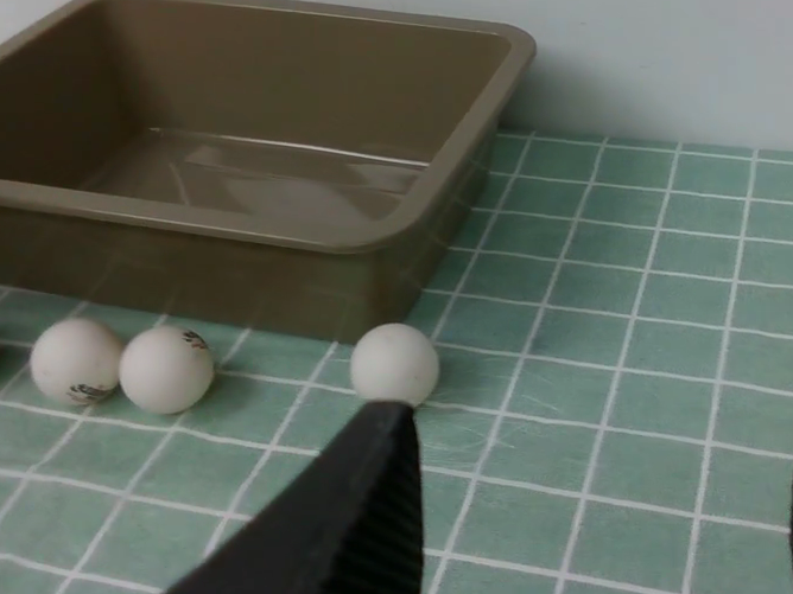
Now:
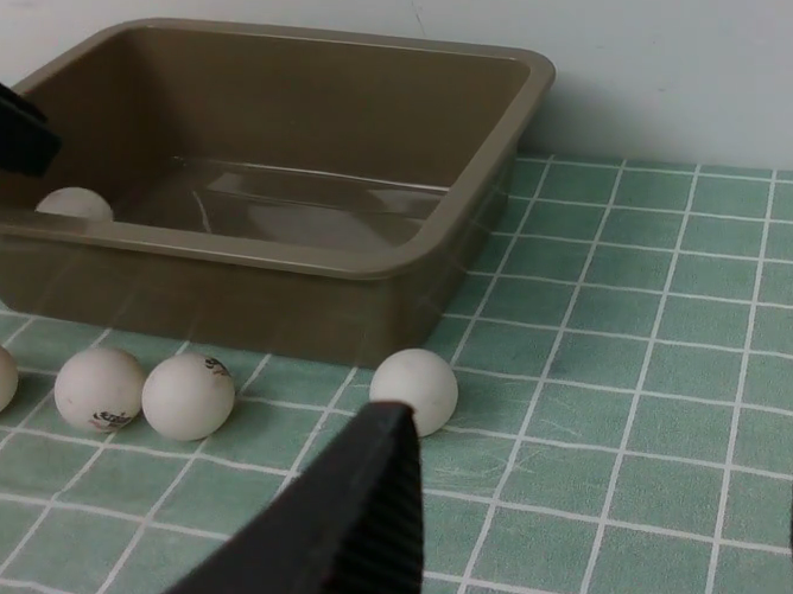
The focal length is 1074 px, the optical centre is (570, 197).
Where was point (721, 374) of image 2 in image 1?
[701, 351]
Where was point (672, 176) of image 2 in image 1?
[653, 153]
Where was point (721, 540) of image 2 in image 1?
[701, 515]
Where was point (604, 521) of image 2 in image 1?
[586, 496]
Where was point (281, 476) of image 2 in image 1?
[261, 449]
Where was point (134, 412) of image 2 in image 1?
[112, 384]
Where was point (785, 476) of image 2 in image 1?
[766, 454]
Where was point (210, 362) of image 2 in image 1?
[189, 335]
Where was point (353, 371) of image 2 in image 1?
[333, 346]
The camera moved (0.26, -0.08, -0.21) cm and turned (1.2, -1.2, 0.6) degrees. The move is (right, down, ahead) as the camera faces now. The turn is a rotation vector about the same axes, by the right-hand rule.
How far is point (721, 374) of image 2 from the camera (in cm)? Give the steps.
In image 1: (701, 351)
Lens distortion: small
Without the rotation = (701, 351) rotated by (-1.2, 1.2, -0.6) degrees = (726, 373)
Parallax in x = 726 - 721 = 5 px, too small to triangulate
Depth by eye ≈ 52.8 cm
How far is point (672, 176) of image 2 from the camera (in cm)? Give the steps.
In image 1: (653, 153)
Lens distortion: small
Without the rotation = (653, 153) rotated by (-1.2, 1.2, -0.6) degrees = (675, 174)
Parallax in x = 675 - 672 = 3 px, too small to triangulate
Depth by eye ≈ 68.4 cm
